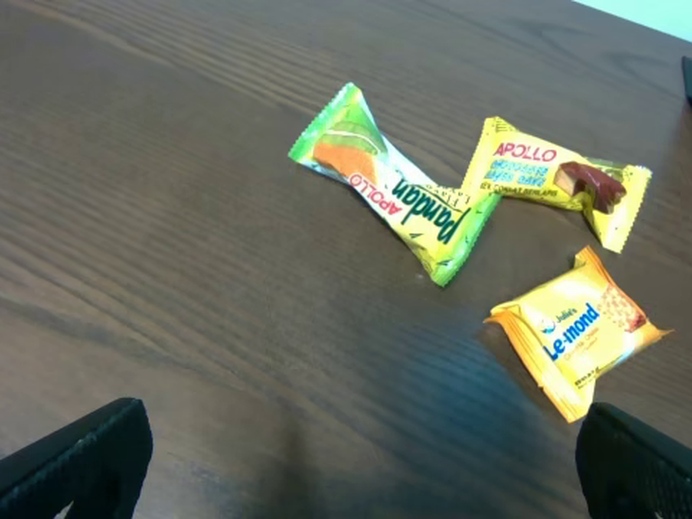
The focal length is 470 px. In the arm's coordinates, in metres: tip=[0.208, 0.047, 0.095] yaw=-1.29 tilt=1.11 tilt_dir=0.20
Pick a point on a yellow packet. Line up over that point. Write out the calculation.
Yellow packet: at (577, 326)
Where the gripper would land: (312, 512)
Offset right in the image ≈ 0.116 m
Offset up in the image ≈ 0.078 m
Image right, in the arm's axes = (cos(yaw), sin(yaw)) = (cos(-1.29), sin(-1.29)) = (0.277, -0.961)
Image up, in the arm's axes = (-sin(yaw), cos(yaw)) = (0.961, 0.277)
Move = offset right × image right + offset up × image up = 0.116 × (0.277, -0.961) + 0.078 × (0.961, 0.277) = (0.107, -0.090) m
Goal = tip + move = (0.208, 0.047) + (0.107, -0.090) = (0.315, -0.043) m
Distance to move = √(0.107² + (-0.090)²) = 0.140 m
Lined up before moving (within 0.02 m)? 0.140 ≥ 0.02, so no
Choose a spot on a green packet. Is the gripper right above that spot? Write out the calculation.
Green packet: at (436, 215)
Where the gripper would land: (312, 512)
Offset right in the image ≈ 0.051 m
Offset up in the image ≈ 0.133 m
Image right, in the arm's axes = (cos(yaw), sin(yaw)) = (cos(-1.29), sin(-1.29)) = (0.277, -0.961)
Image up, in the arm's axes = (-sin(yaw), cos(yaw)) = (0.961, 0.277)
Move = offset right × image right + offset up × image up = 0.051 × (0.277, -0.961) + 0.133 × (0.961, 0.277) = (0.142, -0.012) m
Goal = tip + move = (0.208, 0.047) + (0.142, -0.012) = (0.350, 0.035) m
Distance to move = √(0.142² + (-0.012)²) = 0.143 m
Lined up (within 0.02 m)? 0.143 ≥ 0.02, so no
